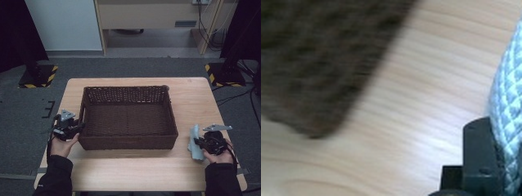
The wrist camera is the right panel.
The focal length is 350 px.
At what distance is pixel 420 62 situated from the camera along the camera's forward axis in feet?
0.643

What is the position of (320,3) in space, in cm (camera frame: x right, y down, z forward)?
(-2.8, -3.9, 15.9)

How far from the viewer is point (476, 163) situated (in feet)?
0.254

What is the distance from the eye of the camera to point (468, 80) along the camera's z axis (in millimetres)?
184

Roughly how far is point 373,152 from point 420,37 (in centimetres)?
7.2

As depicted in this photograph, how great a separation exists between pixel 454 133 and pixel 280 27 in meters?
0.088

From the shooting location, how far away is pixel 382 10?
193 millimetres

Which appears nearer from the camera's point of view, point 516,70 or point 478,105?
point 516,70

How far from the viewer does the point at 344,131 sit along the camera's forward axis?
189 millimetres

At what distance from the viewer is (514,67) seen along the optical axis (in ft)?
0.289

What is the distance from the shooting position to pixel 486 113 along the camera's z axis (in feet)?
0.560

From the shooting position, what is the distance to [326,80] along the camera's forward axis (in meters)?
0.175

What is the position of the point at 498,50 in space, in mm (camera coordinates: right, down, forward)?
(59, -27, 187)

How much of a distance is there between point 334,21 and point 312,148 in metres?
0.066

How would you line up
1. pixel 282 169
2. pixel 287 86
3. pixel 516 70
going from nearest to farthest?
pixel 516 70 → pixel 287 86 → pixel 282 169

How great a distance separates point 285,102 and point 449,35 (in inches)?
3.69

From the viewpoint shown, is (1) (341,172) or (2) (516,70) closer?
(2) (516,70)

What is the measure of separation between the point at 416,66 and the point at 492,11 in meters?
0.056

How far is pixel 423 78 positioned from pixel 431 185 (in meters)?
0.059

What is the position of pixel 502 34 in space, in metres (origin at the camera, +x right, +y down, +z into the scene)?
(0.062, -0.037, 0.191)

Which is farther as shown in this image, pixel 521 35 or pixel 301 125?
pixel 301 125

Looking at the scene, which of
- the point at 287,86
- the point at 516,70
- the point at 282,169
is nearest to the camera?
the point at 516,70

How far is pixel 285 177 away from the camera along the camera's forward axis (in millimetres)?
186
